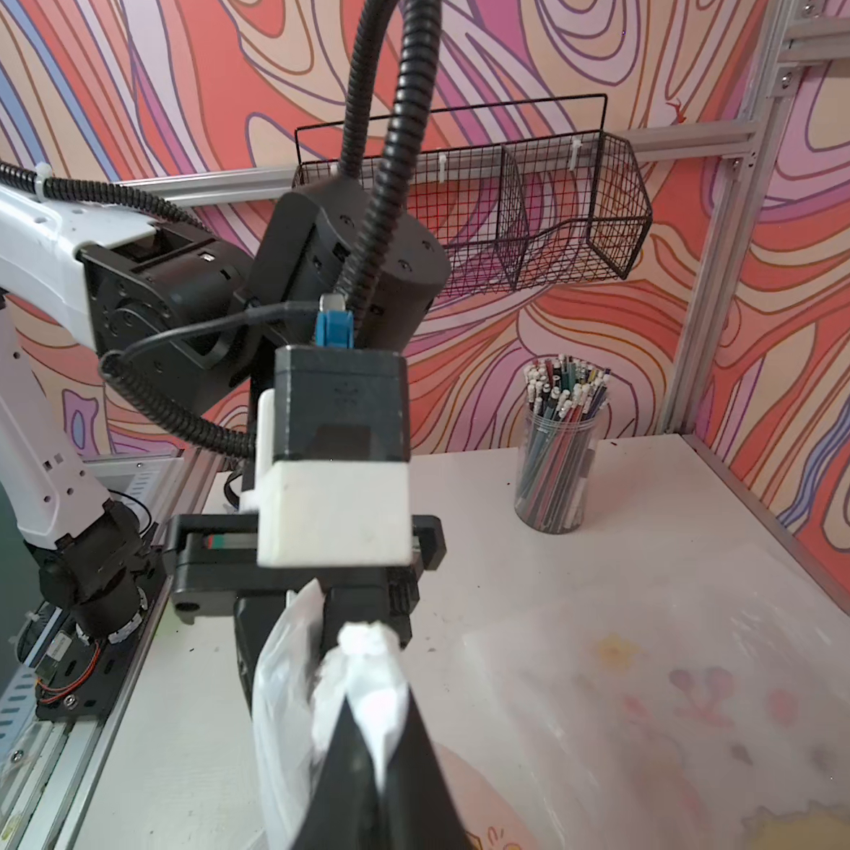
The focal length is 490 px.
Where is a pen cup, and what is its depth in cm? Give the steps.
Location: (554, 450)
Edge pixels: (519, 466), (587, 476)
Apparent size = √((587 - 519)² + (476 - 466)²) = 69 px
True size ≈ 7.6 cm
Depth = focal length × true size / apparent size = 490 × 7.6 / 69 = 54.0 cm
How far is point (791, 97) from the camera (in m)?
0.545
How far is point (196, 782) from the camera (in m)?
0.404
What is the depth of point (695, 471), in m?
0.659
